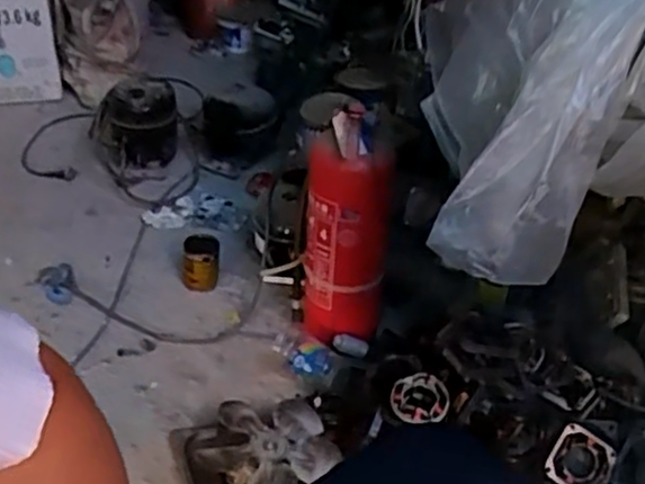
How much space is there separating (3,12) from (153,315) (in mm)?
880

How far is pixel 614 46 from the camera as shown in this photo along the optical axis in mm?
669

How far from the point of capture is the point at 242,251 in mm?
1500

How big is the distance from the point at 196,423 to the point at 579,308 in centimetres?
65.4

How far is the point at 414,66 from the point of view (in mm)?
1593

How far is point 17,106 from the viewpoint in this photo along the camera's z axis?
1.861 metres

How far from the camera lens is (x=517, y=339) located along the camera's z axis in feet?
3.441

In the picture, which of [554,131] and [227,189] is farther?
[227,189]

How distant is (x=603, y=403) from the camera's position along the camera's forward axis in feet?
3.567

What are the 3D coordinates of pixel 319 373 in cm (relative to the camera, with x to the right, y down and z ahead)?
(-0.5, 20.3, 116.1)

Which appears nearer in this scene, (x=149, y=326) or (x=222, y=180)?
(x=149, y=326)

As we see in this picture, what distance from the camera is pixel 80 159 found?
165.1cm

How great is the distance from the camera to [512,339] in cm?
104.5

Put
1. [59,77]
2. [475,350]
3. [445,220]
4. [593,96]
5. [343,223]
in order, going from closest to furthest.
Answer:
[593,96] < [445,220] < [475,350] < [343,223] < [59,77]

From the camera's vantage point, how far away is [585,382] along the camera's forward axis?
1042mm

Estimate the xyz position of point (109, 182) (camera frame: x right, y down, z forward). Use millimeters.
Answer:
(-454, -126, 1621)

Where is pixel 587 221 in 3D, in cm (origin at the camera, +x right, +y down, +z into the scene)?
(50.0, -3.9, 140.6)

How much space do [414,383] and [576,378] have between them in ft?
0.757

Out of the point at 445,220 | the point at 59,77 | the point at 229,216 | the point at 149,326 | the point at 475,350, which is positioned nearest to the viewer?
the point at 445,220

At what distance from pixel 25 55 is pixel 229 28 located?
633 millimetres

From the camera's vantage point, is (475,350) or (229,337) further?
(229,337)

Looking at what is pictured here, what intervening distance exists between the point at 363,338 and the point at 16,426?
3.094 feet

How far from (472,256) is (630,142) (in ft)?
0.574
